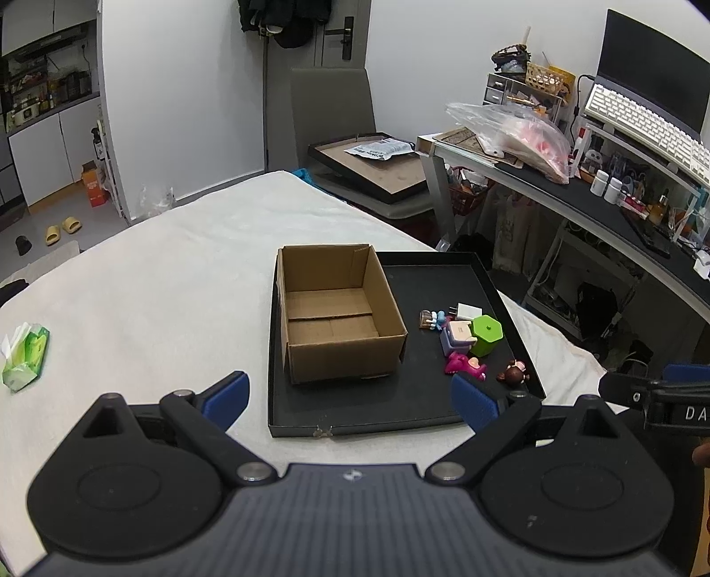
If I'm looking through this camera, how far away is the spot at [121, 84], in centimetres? 101.9 cm
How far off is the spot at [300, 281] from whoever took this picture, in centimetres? 54.7 cm
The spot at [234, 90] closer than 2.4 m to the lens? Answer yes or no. yes
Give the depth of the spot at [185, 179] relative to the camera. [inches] 61.3 in
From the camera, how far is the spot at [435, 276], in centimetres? 63.4 cm
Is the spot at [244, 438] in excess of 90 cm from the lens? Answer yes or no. no
